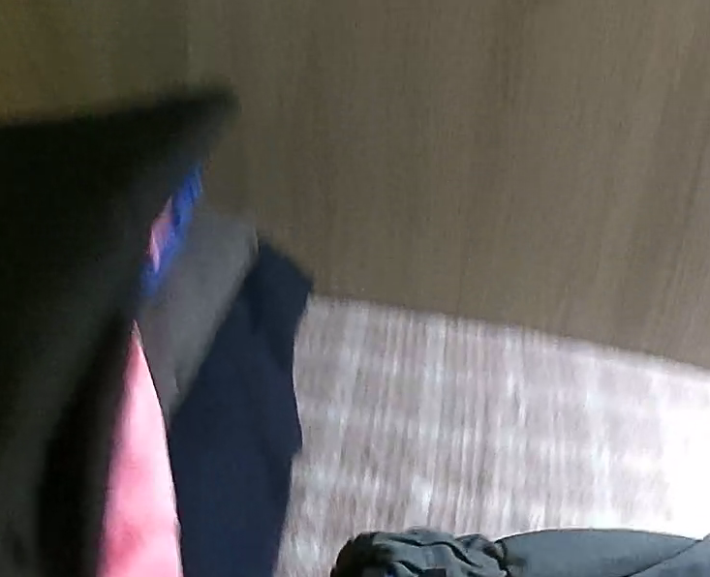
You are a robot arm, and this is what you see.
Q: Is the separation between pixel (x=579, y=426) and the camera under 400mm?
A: yep
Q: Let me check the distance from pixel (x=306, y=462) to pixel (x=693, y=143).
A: Looks like 277mm.
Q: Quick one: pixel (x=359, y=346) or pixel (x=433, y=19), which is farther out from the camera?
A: Pixel (x=359, y=346).
